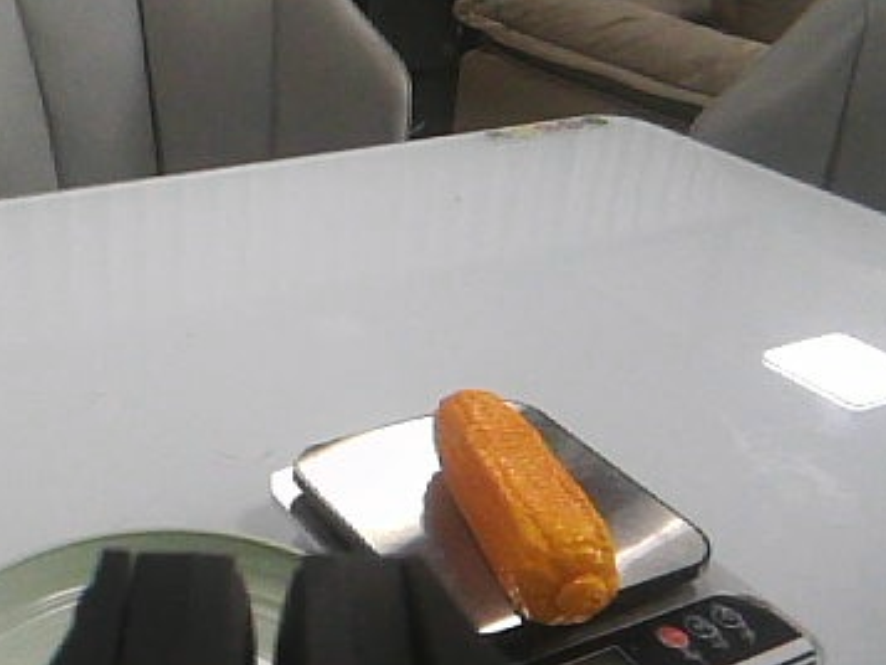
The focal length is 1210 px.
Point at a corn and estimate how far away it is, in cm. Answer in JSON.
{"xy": [544, 539], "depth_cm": 44.5}
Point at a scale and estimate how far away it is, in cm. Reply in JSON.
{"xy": [688, 651], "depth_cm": 46.9}
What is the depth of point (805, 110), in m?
1.093
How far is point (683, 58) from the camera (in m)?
1.688
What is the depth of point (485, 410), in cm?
52.2
